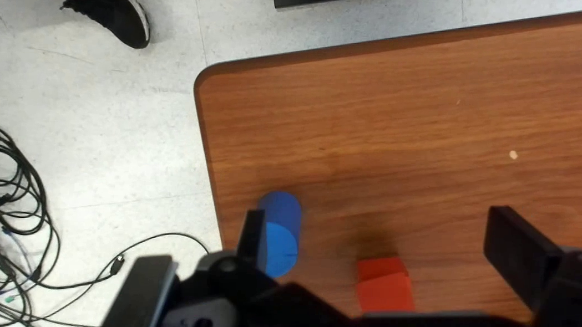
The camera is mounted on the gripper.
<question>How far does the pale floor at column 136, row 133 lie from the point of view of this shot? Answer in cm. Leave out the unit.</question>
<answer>104.1</answer>
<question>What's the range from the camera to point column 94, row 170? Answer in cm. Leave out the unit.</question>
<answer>108.1</answer>
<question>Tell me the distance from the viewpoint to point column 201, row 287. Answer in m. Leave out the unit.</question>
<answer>0.112</answer>
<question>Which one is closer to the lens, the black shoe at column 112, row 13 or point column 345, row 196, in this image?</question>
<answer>point column 345, row 196</answer>
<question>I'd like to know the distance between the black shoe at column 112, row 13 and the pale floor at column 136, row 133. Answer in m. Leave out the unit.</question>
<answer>0.282</answer>
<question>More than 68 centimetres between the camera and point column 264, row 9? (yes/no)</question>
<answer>yes</answer>
